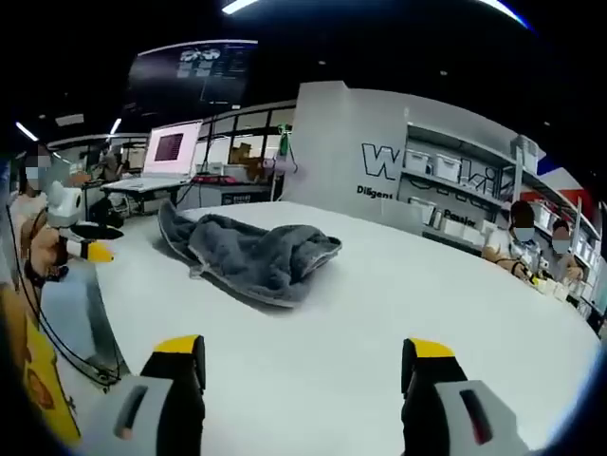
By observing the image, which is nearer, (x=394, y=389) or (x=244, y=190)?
(x=394, y=389)

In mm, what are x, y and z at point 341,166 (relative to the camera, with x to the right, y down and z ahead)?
(535, -1132, 2690)

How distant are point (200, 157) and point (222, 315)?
5699 mm

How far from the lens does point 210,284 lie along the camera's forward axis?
0.966 feet

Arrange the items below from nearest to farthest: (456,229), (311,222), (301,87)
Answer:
(311,222)
(456,229)
(301,87)

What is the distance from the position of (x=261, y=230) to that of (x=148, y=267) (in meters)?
0.256

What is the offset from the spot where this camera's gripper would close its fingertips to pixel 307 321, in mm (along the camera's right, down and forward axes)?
(-7, 47, 128)

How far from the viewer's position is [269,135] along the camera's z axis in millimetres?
3605

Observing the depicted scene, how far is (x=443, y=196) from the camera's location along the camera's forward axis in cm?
214.4

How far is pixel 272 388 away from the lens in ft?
0.497

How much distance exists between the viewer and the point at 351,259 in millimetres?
501

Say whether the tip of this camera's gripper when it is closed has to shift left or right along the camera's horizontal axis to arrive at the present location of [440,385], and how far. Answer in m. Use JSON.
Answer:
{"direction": "right", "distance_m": 0.041}

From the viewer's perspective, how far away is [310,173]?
2854 millimetres

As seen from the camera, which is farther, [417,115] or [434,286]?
[417,115]

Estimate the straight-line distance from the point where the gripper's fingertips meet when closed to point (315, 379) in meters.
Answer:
0.089

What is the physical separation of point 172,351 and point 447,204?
2918mm

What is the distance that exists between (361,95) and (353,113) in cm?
35.6

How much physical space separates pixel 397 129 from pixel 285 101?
232.3 cm

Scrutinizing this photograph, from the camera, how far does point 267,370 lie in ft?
0.561

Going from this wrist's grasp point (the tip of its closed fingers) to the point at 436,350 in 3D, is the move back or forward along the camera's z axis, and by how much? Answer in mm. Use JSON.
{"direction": "back", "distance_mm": 52}

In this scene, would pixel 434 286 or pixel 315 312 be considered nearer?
pixel 315 312

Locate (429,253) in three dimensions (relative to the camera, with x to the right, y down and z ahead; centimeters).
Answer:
(51.0, 3.2, 70.7)

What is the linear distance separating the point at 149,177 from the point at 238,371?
882mm

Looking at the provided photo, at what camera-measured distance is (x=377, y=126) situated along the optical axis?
2.334 meters

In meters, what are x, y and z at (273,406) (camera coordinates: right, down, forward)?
(-0.027, 0.141, 0.132)

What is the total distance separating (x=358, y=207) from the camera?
275.9 cm

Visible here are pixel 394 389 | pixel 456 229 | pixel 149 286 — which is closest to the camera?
pixel 394 389
